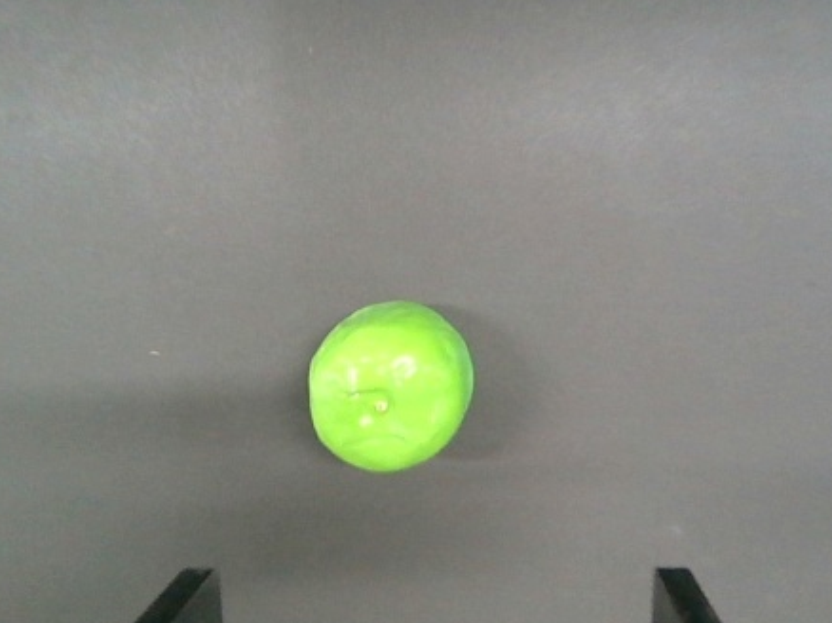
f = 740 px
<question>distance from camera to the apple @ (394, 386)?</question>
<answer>29.4 cm</answer>
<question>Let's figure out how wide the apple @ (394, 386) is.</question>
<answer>6.9 cm</answer>
